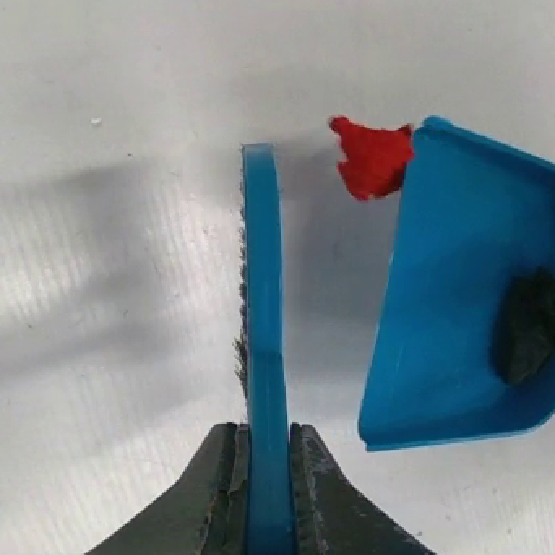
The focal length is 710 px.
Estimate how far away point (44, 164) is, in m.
0.264
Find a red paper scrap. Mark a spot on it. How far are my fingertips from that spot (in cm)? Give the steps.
Where the fingertips would meet: pixel (288, 438), depth ~ 14.9 cm
Red paper scrap: pixel (370, 156), depth ~ 25.1 cm
Forward = object depth - fingertip depth = 25.1 - 14.9 = 10.2 cm
Right of the fingertips ~ 2.8 cm
Down from the fingertips ~ -8.7 cm
Distance = sqrt(forward**2 + right**2 + down**2) = sqrt(10.2**2 + 2.8**2 + (-8.7)**2) = 13.7 cm
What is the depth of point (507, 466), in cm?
40.4
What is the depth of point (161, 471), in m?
0.301
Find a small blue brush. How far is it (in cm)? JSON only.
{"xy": [265, 331], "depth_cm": 13.4}
